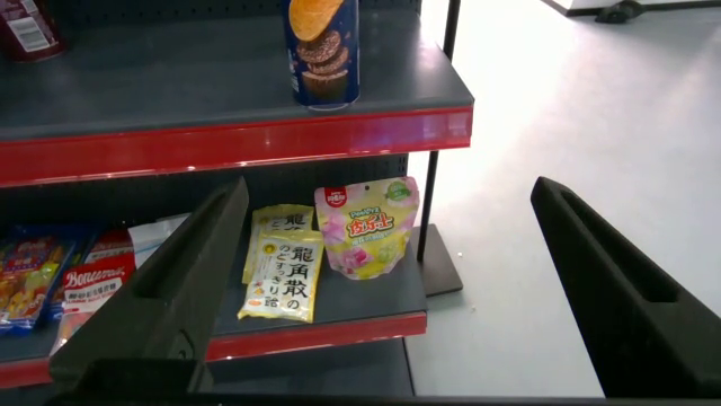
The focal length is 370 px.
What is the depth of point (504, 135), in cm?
186.8
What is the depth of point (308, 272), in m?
0.713
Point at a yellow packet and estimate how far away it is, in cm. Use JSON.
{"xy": [288, 258], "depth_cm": 72.9}
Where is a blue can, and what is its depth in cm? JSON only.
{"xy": [319, 20], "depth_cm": 29.4}
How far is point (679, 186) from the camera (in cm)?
163.0
